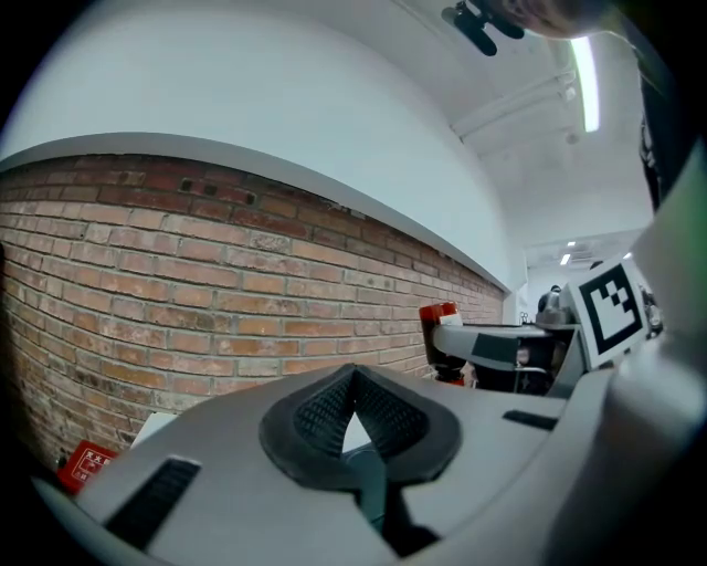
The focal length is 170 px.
Which has the larger depth value, the spot at pixel [233, 222] or the spot at pixel [375, 291]?
(A) the spot at pixel [233, 222]
(B) the spot at pixel [375, 291]

(B) the spot at pixel [375, 291]

Tell me by how much the spot at pixel [470, 198] is farther from the camera than the spot at pixel [369, 237].
(A) 39.8cm
(B) 18.4cm
(C) 186.4cm
(D) 86.1cm

(A) 39.8cm

Which is closer to the camera if you compare the spot at pixel [224, 352] and the spot at pixel [488, 280]?
(A) the spot at pixel [488, 280]
(B) the spot at pixel [224, 352]

(B) the spot at pixel [224, 352]

